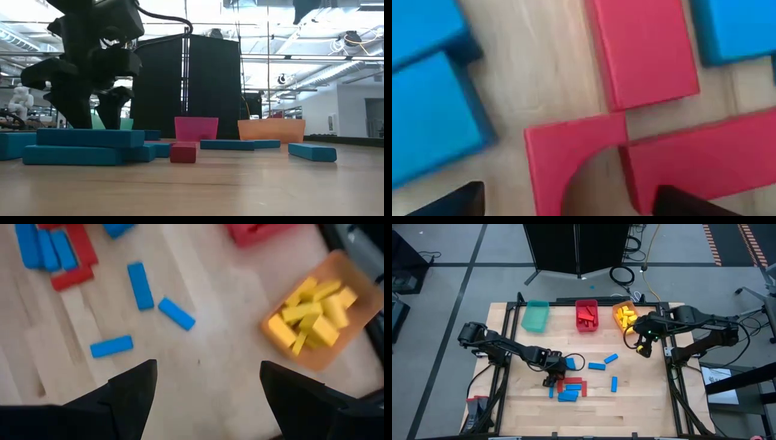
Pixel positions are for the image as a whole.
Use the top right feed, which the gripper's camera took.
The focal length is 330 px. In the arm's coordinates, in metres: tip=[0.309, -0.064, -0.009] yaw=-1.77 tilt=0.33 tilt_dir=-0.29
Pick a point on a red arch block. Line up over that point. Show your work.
Red arch block: at (549, 201)
Spot straight below the gripper: (576, 198)
Offset right in the image: about -0.010 m
Offset up in the image: about 0.003 m
Image right, in the arm's axes = (cos(yaw), sin(yaw)) = (cos(-1.77), sin(-1.77)) = (-0.198, -0.980)
Image up, in the arm's axes = (-sin(yaw), cos(yaw)) = (0.980, -0.198)
Move = offset right * image right + offset up * image up = -0.010 * (-0.198, -0.980) + 0.003 * (0.980, -0.198) = (0.005, 0.009) m
Goal = tip + move = (0.309, -0.064) + (0.005, 0.009) = (0.314, -0.055) m
Length of the move = sqrt(0.005^2 + 0.009^2) = 0.010 m
Lined up before the move (within 0.02 m)? 0.010 < 0.02, so yes
